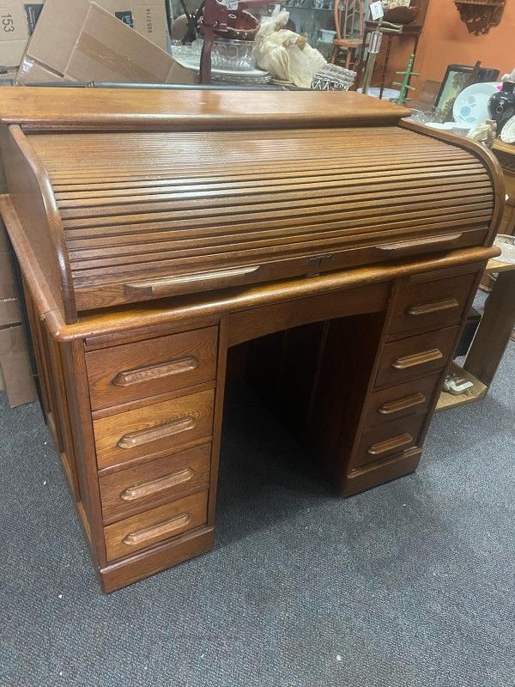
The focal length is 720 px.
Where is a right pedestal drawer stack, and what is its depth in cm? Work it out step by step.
Pixel: (408, 378)
Endpoints: (366, 488), (449, 276)
Size in pixels = √((449 − 366)² + (488 − 276)²) = 228 px
True size ≈ 71.5 cm
Depth = focal length × true size / size in pixels = 720 × 71.5 / 228 = 225.8 cm
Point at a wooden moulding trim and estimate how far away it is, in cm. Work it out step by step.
Pixel: (256, 294)
Endpoints: (50, 332), (499, 253)
Size in pixels = √((499 − 50)² + (332 − 253)²) = 456 px
True size ≈ 110.6 cm
Depth = focal length × true size / size in pixels = 720 × 110.6 / 456 = 174.6 cm
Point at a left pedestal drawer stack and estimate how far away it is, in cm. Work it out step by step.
Pixel: (153, 436)
Endpoints: (141, 550), (163, 337)
Size in pixels = √((163 − 141)² + (550 − 337)²) = 214 px
True size ≈ 56.0 cm
Depth = focal length × true size / size in pixels = 720 × 56.0 / 214 = 188.4 cm
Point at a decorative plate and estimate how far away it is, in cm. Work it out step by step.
Pixel: (474, 103)
Endpoints: (458, 123), (492, 82)
Size in pixels = √((492 − 458)² + (123 − 82)²) = 53 px
True size ≈ 27.3 cm
Depth = focal length × true size / size in pixels = 720 × 27.3 / 53 = 370.9 cm
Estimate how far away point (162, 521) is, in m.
2.085
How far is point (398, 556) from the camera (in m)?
2.301
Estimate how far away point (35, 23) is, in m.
2.257
